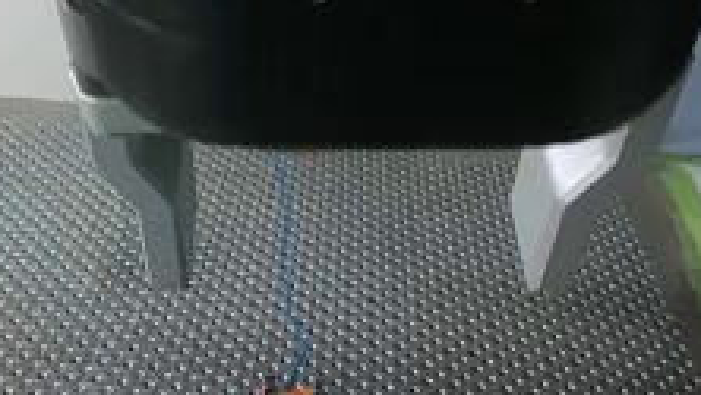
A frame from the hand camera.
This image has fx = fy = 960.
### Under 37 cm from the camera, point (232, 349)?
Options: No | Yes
No

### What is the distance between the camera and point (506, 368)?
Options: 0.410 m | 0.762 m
0.762 m

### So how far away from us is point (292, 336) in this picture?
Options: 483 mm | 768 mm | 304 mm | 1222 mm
768 mm

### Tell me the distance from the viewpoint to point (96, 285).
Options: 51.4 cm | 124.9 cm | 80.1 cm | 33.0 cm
80.1 cm

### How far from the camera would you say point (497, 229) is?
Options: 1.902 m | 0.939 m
0.939 m

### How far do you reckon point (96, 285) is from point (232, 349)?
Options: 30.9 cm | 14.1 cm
14.1 cm

